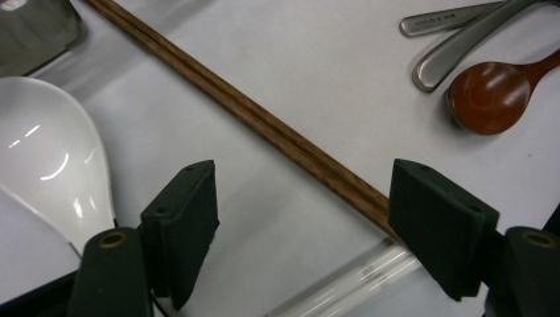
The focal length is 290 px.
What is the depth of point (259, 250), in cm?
13.8
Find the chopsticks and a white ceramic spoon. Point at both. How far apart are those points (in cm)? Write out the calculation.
Chopsticks: at (264, 124), depth ≈ 14.8 cm
White ceramic spoon: at (50, 159), depth ≈ 11.8 cm
Difference across the image ≈ 8.9 cm
Depth difference = 14.8 - 11.8 = 3.0 cm
Distance = sqrt(difference across the image^2 + depth difference^2) = sqrt(8.9^2 + 3.0^2) = 9.4 cm
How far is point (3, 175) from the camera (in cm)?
11.2
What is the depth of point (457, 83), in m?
0.158
